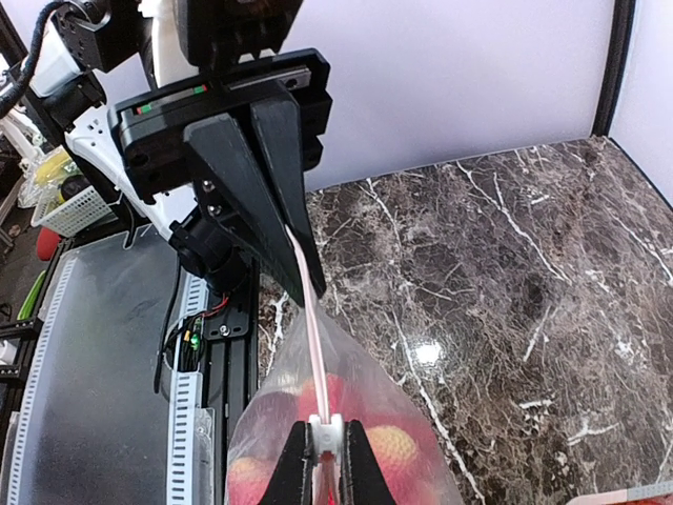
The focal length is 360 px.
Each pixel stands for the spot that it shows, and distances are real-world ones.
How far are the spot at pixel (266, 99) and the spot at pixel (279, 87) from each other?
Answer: 9 mm
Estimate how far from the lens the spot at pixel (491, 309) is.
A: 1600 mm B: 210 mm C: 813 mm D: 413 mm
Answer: D
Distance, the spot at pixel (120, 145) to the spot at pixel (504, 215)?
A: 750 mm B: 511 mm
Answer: B
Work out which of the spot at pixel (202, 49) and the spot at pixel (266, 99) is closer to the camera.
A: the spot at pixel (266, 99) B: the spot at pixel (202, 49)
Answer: B
